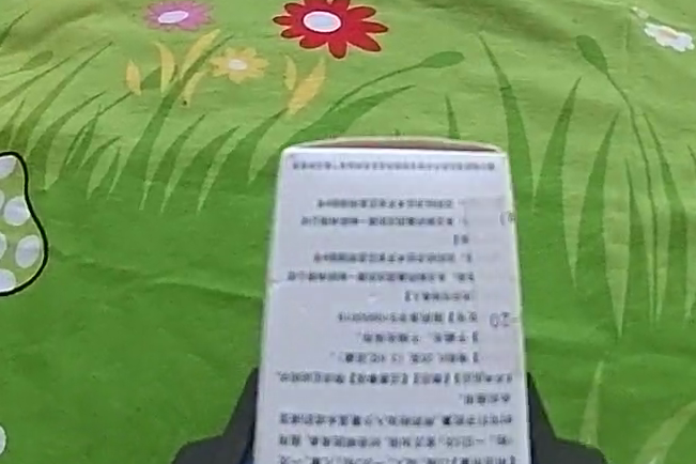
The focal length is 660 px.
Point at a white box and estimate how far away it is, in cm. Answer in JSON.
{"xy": [391, 445], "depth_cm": 8.9}
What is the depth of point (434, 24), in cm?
22.5
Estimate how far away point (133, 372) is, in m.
0.158
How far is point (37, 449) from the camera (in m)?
0.145
